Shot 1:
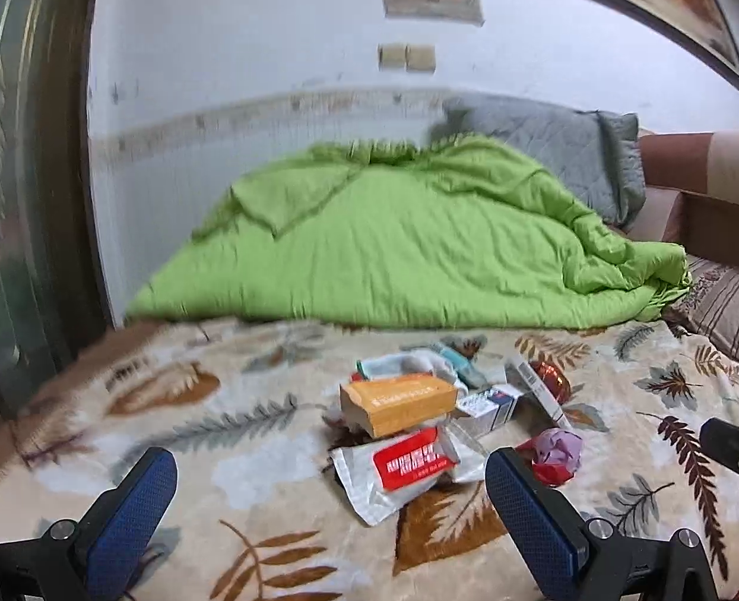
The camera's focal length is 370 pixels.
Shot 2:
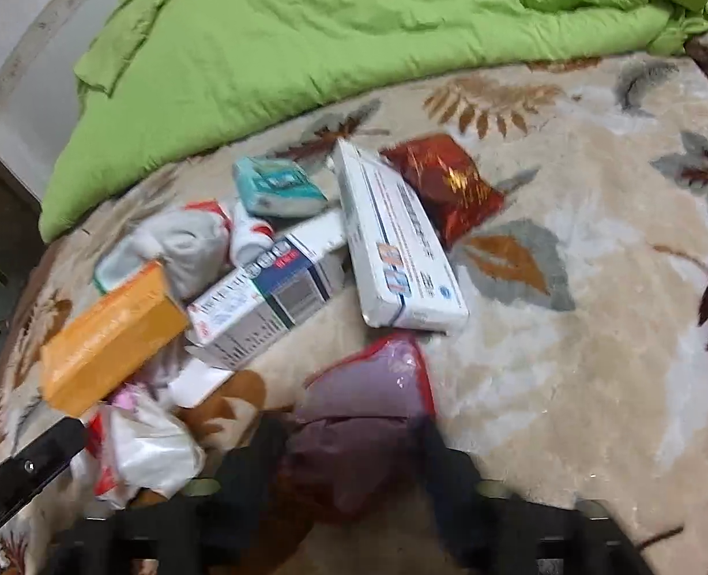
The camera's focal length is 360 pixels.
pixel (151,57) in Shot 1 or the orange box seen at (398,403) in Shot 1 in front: The orange box seen at (398,403) in Shot 1.
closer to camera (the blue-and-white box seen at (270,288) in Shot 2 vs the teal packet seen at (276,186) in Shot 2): The blue-and-white box.
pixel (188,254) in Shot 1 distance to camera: 0.74 metres.
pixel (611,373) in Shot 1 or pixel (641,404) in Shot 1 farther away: Pixel (611,373) in Shot 1.
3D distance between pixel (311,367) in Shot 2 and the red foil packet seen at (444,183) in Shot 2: 0.12 metres.
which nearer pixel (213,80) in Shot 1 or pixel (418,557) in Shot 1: Pixel (418,557) in Shot 1.
